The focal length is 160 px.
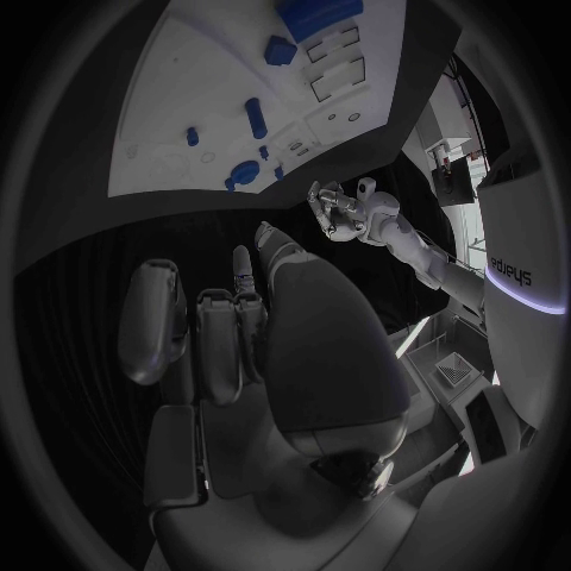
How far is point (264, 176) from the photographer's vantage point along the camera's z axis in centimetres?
37.3

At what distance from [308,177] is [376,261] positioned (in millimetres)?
867

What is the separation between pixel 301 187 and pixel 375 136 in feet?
1.081

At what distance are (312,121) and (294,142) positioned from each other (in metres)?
0.053

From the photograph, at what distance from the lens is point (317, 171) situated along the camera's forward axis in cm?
47.3

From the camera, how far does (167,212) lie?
0.303 meters

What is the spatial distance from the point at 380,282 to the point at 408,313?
1.301ft

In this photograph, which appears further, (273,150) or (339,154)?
(339,154)

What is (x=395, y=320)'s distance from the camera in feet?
3.762

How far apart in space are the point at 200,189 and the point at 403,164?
1532mm

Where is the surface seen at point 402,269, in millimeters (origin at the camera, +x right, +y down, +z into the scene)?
(977, -98, 1065)

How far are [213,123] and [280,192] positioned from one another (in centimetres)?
44.7

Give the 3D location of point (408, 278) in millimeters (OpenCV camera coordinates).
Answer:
(1048, -37, 1069)

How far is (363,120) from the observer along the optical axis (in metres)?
0.225

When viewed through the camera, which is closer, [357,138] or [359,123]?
[359,123]

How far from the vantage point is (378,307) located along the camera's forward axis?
114.4 centimetres

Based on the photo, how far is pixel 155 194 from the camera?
218 millimetres

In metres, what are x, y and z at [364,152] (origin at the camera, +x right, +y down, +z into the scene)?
(0.266, -0.338, 0.404)

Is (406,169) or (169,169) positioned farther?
(406,169)

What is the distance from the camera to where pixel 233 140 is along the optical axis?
18.7 centimetres

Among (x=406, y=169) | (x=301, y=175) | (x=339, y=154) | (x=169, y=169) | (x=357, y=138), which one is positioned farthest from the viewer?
(x=406, y=169)

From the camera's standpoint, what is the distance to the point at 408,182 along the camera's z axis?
991 mm

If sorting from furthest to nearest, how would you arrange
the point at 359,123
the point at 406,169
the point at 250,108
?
the point at 406,169
the point at 359,123
the point at 250,108
